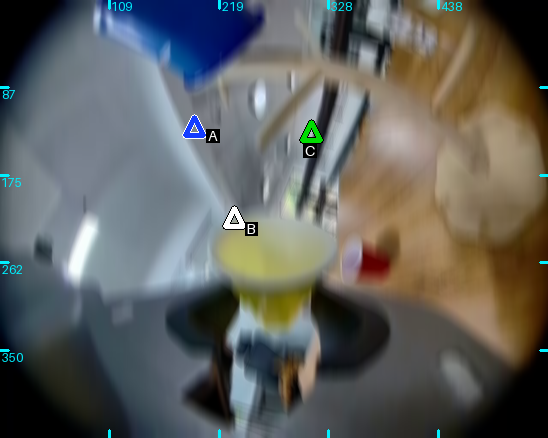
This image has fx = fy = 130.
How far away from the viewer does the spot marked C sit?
About 5.62 m from the camera.
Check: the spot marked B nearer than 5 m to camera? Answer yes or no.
yes
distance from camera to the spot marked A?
It's roughly 1.01 m from the lens.
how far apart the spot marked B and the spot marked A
Straight line: 1.36 m.
